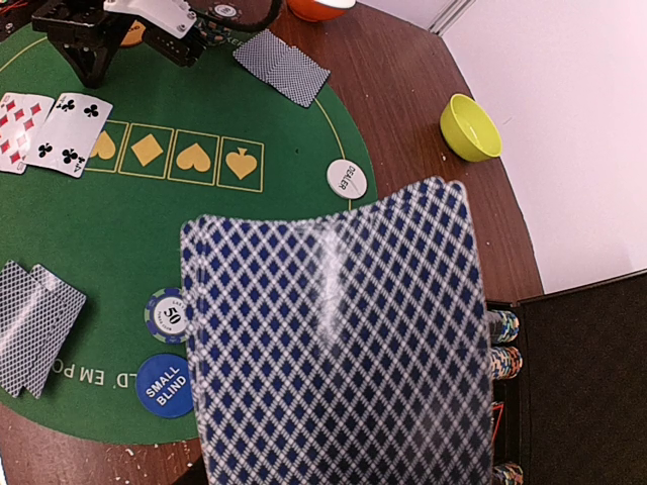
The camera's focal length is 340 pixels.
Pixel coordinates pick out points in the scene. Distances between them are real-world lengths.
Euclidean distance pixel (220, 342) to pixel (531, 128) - 63 cm
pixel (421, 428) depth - 5 cm
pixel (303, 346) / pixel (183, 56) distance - 26 cm
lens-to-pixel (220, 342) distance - 6 cm
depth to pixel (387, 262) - 7 cm
